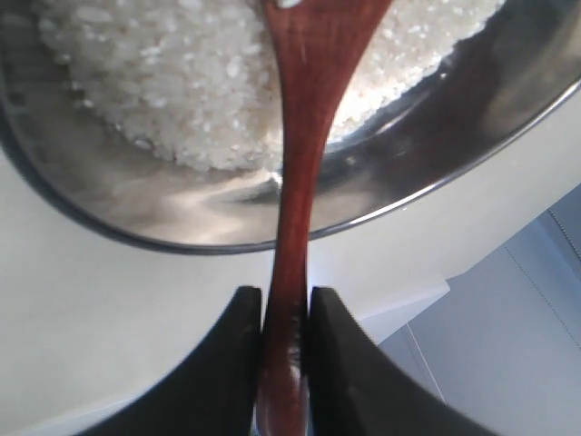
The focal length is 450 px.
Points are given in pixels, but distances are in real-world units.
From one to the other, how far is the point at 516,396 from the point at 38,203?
47.53 inches

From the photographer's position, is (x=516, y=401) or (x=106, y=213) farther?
(x=516, y=401)

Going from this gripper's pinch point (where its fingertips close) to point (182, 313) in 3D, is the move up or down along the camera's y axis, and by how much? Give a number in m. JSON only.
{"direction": "down", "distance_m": 0.062}

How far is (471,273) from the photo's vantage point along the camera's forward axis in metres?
1.046

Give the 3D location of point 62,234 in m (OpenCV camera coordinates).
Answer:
(-0.106, 0.016, 0.211)

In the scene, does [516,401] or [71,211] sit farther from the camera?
[516,401]

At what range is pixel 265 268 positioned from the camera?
13.76 inches

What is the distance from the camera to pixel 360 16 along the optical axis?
0.289 feet

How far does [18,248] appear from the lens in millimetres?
208

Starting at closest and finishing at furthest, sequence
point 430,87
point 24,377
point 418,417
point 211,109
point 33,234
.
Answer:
point 418,417 < point 211,109 < point 430,87 < point 33,234 < point 24,377

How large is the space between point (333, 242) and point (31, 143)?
296mm

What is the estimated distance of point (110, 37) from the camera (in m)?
0.083

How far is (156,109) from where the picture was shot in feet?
0.346

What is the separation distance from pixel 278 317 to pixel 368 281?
16.49 inches

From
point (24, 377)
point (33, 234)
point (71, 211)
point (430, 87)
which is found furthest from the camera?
point (24, 377)

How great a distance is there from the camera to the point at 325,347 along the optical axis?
0.088 m

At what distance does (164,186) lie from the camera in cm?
12.8

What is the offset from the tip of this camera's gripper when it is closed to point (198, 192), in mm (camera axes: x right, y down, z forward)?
(-27, -34, 17)

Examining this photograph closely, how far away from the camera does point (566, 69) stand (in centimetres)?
12.4

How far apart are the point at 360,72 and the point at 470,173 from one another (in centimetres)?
24.4

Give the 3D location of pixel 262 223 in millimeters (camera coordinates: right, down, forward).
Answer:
(-8, 8, 142)

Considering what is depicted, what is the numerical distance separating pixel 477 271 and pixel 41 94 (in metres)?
1.064

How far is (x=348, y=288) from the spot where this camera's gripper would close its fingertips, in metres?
0.393

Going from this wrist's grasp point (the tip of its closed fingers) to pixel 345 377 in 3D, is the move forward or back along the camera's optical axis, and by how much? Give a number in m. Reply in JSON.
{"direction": "back", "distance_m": 0.044}

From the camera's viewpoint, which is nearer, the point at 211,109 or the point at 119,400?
the point at 211,109

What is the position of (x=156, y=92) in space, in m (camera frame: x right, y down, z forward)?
(-0.030, -0.024, 0.100)

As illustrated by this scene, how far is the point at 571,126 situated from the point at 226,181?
30.1 centimetres
